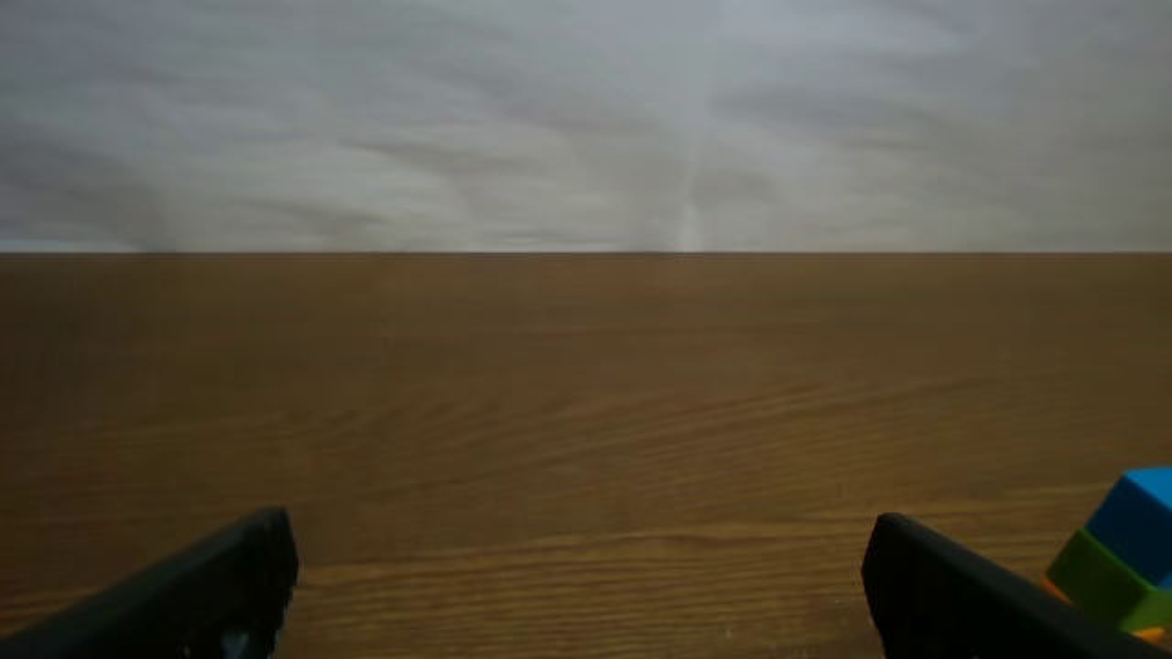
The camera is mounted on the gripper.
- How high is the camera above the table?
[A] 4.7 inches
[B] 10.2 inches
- B
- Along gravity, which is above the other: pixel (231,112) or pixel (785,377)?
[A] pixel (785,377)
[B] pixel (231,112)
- B
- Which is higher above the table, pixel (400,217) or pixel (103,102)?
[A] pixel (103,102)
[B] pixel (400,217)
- A
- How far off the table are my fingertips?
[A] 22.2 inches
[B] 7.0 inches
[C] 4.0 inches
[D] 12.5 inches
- B
